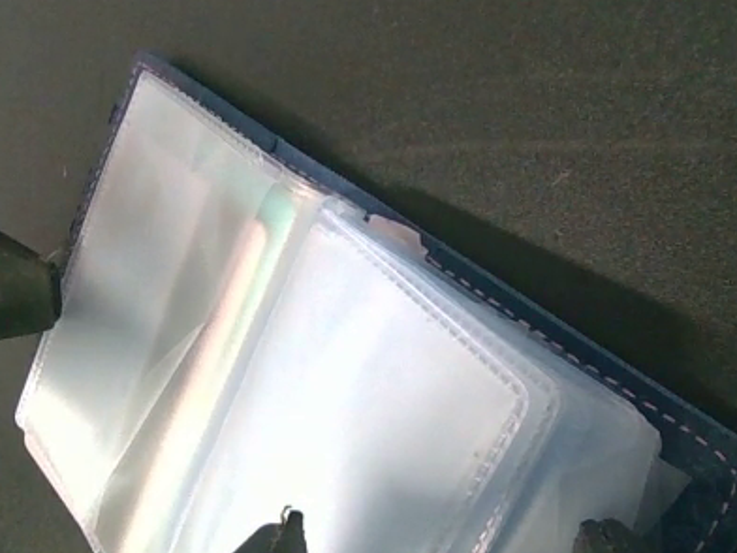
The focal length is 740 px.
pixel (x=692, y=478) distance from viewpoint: 90 millimetres
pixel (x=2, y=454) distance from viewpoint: 214 millimetres
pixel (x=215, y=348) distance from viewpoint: 139 millimetres
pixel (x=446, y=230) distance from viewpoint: 121 millimetres
